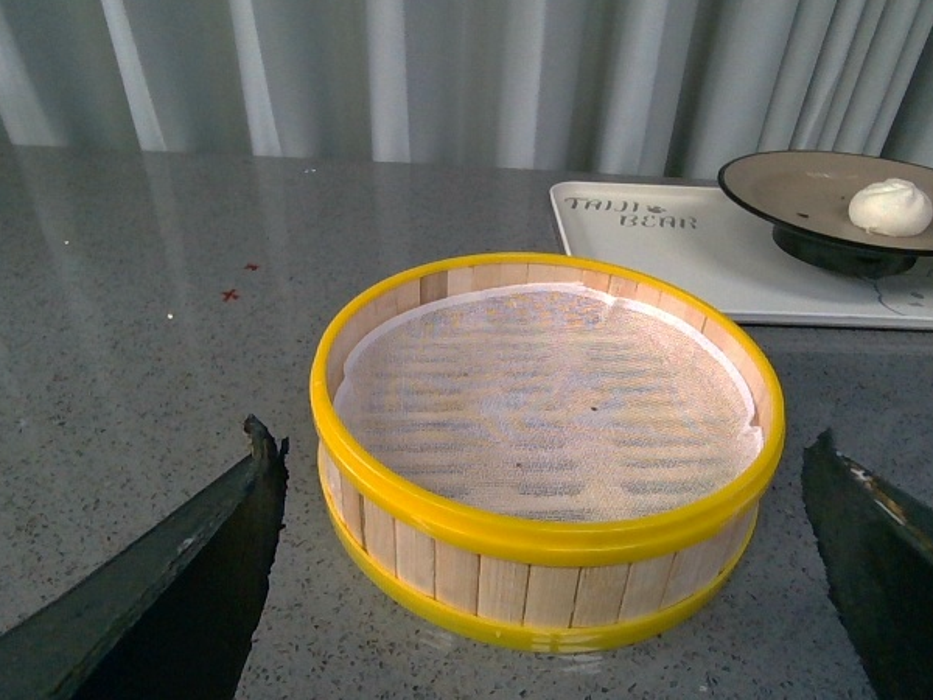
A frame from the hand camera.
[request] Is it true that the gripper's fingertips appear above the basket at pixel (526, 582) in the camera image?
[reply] yes
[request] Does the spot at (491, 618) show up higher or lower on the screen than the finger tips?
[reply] lower
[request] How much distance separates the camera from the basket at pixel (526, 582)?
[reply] 21.6 centimetres
